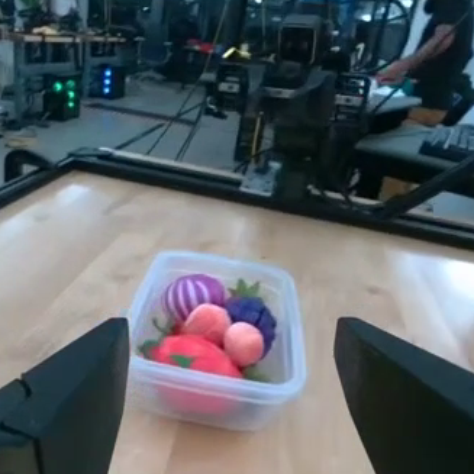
Fingertips to the magenta striped ball seen at column 194, row 290, what's the distance? Use a full sentence.
Answer:
From the fingertips, the distance to the magenta striped ball seen at column 194, row 290 comes to 10.7 inches.
